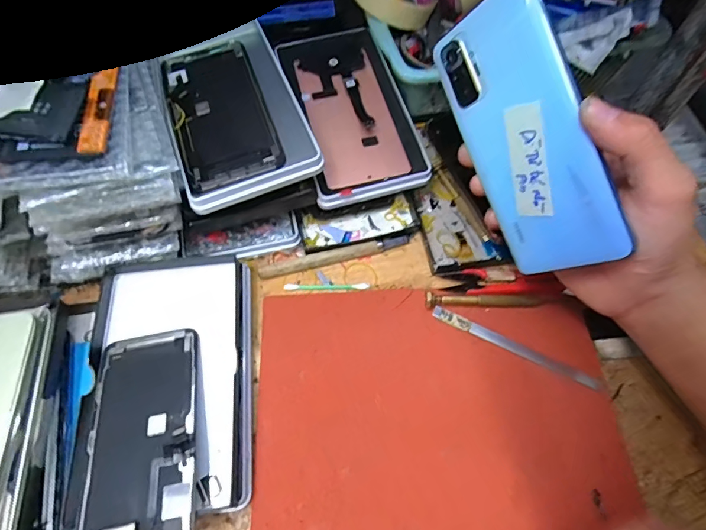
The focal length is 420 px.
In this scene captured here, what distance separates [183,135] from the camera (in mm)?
332

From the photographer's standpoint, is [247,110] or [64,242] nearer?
[64,242]

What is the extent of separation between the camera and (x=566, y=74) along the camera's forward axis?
22.0cm

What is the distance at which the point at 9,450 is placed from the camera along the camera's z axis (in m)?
0.267

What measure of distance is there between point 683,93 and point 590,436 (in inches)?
10.81

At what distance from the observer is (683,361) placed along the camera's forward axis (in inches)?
9.98

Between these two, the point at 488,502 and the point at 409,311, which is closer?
the point at 488,502

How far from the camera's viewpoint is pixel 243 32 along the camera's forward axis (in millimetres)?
377

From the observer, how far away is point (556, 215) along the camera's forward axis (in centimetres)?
25.0

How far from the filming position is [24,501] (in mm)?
258

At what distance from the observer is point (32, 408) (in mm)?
282

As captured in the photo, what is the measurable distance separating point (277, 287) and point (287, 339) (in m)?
0.048

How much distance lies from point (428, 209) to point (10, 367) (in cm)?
34.0

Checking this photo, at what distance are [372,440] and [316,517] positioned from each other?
5.9 cm

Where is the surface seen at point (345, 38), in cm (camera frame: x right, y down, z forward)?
(-0.7, -21.9, 41.1)

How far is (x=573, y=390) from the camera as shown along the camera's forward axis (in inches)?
12.12

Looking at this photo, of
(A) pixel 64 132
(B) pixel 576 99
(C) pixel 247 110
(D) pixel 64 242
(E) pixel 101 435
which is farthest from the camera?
(C) pixel 247 110

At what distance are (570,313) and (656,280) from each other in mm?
99

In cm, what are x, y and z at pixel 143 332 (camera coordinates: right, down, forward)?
(-18.8, 6.1, 38.1)

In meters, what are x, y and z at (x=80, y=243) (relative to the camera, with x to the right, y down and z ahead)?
(-0.197, -0.016, 0.307)

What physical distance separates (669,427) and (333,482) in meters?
0.239

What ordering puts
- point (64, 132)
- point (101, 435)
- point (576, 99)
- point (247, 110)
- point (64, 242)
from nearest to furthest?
point (576, 99) → point (64, 132) → point (101, 435) → point (64, 242) → point (247, 110)

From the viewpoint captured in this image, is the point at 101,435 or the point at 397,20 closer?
the point at 101,435
